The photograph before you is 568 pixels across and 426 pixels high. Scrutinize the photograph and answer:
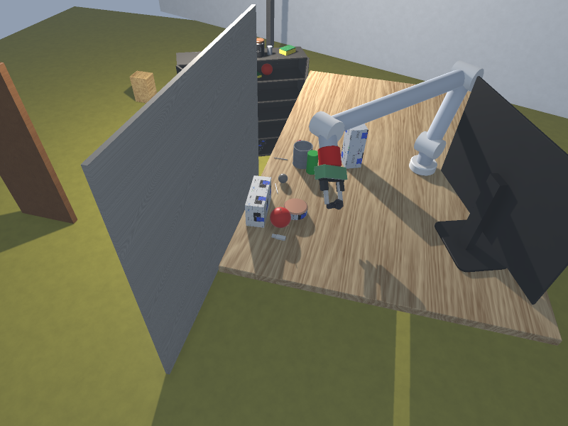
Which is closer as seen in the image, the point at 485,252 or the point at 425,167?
the point at 485,252

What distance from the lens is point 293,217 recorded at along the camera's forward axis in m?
1.326

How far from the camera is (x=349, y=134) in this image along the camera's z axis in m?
1.470

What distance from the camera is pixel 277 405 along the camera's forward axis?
5.821 feet

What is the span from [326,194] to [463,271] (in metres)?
0.488

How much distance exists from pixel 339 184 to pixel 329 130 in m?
0.183

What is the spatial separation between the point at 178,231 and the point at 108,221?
0.514 m

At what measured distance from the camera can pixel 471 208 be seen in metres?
1.251

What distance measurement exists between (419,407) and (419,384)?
0.109 meters

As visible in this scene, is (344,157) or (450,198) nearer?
(450,198)

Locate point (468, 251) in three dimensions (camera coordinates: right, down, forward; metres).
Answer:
(0.597, 0.125, 1.245)

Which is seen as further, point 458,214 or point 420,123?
point 420,123

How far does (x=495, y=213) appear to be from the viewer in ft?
3.704

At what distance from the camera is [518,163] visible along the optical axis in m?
1.025

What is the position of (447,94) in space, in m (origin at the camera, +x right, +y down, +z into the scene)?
(0.600, -0.436, 1.407)

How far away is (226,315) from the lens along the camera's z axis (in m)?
2.108

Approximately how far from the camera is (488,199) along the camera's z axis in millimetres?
1120
